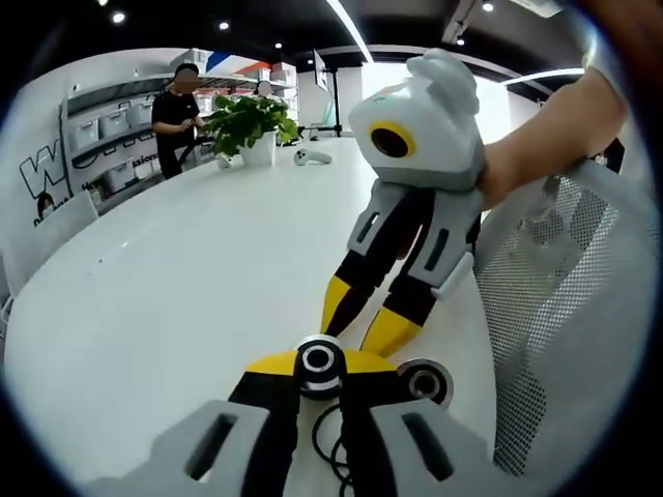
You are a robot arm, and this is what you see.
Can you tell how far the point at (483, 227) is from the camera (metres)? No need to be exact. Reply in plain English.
Measured from the camera, the point at (483, 227) is 0.24 metres away.

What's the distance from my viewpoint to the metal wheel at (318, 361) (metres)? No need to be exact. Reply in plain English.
Looking through the camera, the metal wheel at (318, 361) is about 0.13 metres away.

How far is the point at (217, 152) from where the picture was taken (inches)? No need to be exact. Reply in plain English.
From the viewpoint of this photo, the point at (217, 152) is 28 inches away.

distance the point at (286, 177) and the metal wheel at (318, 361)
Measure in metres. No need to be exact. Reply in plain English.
The real-world distance between the point at (286, 177) and the metal wheel at (318, 361) is approximately 0.52 metres.

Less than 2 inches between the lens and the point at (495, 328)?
no

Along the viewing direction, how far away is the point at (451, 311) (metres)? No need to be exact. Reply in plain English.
The distance from the camera to the point at (451, 311) is 0.17 metres.

